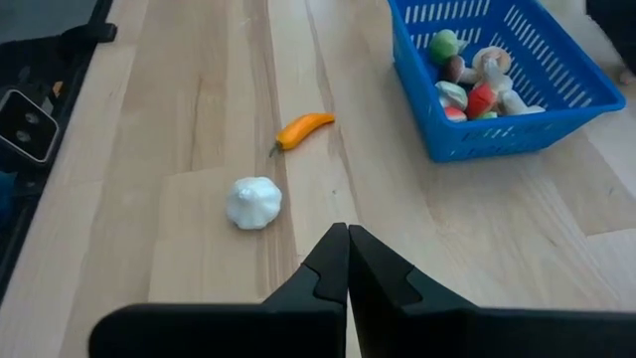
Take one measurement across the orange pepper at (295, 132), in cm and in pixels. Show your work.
Real size ≈ 5.1 cm
Endpoints: (271, 149), (324, 113)
Apparent size = √((324 - 271)² + (149 - 113)²) = 64 px
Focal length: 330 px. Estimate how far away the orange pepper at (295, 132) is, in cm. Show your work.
Depth = focal length × real size / apparent size = 330 × 5.1 / 64 = 26.3 cm
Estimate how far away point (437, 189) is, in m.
0.23
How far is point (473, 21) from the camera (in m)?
0.29
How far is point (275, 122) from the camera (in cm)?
26.9
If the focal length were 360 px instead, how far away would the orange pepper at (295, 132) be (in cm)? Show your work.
Depth = focal length × real size / apparent size = 360 × 5.1 / 64 = 28.7 cm
